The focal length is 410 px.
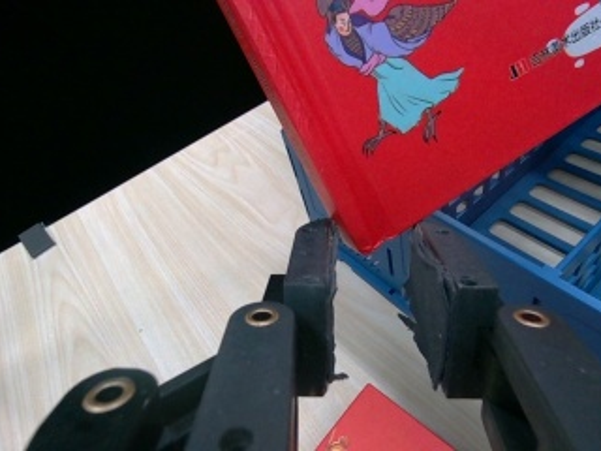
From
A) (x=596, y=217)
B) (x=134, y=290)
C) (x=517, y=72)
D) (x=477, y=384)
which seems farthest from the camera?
(x=134, y=290)

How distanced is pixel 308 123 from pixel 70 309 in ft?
1.00

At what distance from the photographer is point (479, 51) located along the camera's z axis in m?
0.09

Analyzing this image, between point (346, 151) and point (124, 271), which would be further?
point (124, 271)

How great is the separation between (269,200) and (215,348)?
137 mm

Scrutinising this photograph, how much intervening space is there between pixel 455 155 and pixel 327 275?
46 mm

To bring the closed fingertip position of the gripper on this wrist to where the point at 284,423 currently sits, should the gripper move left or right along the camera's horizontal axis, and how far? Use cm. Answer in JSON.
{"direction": "left", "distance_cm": 2.0}

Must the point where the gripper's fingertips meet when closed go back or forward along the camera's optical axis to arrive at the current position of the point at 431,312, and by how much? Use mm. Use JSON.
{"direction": "back", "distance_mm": 29}

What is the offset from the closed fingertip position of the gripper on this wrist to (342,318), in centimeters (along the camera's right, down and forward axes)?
(0.9, 5.2, 14.6)

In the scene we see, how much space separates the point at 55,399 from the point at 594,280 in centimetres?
33.4

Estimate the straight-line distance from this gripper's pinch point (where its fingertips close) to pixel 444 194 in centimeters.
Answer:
2.6

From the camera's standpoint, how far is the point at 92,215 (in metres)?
0.40

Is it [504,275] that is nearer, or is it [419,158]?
[419,158]

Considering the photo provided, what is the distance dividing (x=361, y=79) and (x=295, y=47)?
1.6 centimetres

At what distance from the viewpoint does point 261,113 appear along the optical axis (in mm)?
460

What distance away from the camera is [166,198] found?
15.46 inches

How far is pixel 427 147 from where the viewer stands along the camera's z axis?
0.09 metres

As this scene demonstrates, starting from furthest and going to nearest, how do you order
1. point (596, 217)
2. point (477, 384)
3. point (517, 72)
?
point (596, 217)
point (517, 72)
point (477, 384)

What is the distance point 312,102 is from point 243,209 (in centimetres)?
27.3

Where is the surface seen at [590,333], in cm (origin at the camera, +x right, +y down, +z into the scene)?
(10.2, 3.8, 13.4)

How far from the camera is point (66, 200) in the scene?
964mm

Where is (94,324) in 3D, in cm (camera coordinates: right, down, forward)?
(-14.7, 7.1, 30.7)

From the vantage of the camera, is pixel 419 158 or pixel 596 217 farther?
pixel 596 217

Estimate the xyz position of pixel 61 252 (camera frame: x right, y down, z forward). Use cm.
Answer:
(-20.8, 2.4, 37.4)

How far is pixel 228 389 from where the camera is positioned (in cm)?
5.4

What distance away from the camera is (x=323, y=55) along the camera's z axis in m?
0.08

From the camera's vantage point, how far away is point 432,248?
0.283ft
